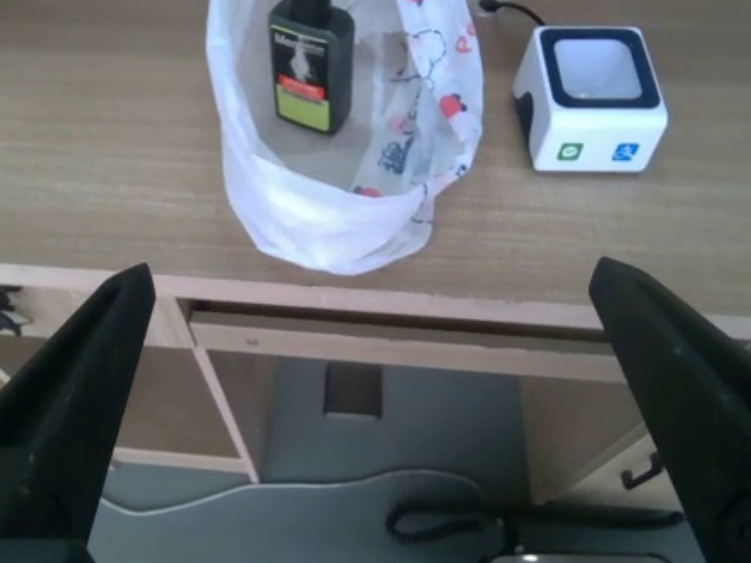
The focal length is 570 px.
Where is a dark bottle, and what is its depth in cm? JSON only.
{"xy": [311, 28], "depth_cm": 41.3}
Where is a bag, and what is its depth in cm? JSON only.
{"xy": [330, 195], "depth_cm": 33.4}
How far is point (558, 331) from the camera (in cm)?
48.0
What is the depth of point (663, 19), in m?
0.59
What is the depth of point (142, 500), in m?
1.02
